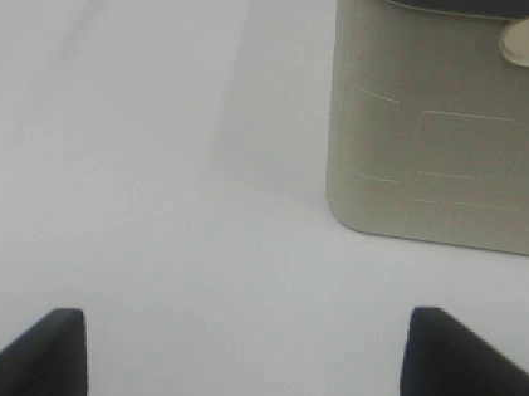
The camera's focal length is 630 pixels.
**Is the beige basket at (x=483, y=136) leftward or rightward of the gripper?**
It's right for the beige basket at (x=483, y=136).

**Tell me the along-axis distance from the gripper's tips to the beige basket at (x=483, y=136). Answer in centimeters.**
Around 21.8 cm to go.

